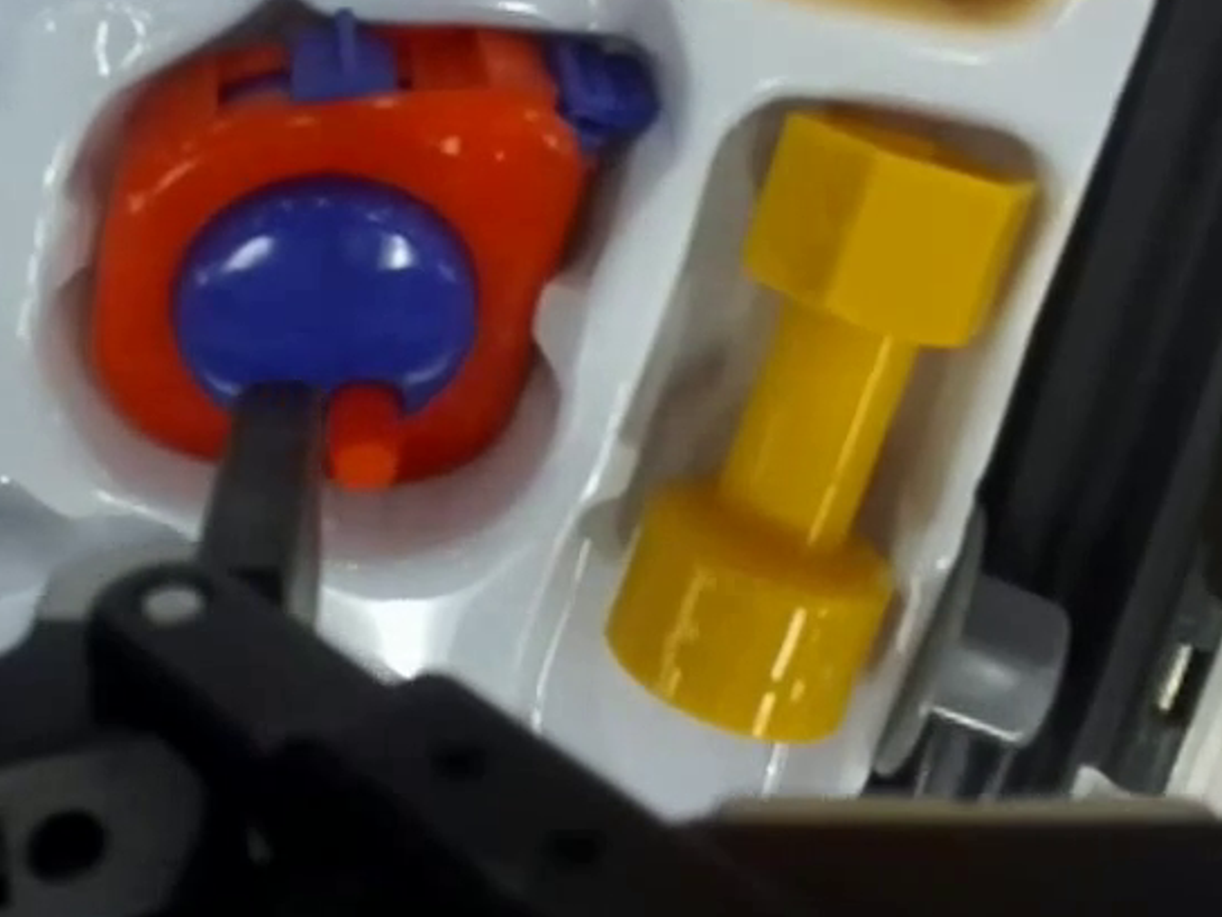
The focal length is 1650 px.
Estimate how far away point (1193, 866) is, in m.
0.092
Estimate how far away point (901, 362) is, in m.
0.166
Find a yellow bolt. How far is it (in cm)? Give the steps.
Location: (879, 243)
Edge pixels: (708, 720), (917, 138)
Span in pixels = √((917 − 708)² + (720 − 138)²) = 618 px
True span ≈ 6.5 cm
Depth = focal length × true span / span in pixels = 1650 × 6.5 / 618 = 17.4 cm
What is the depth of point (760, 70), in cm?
16.4
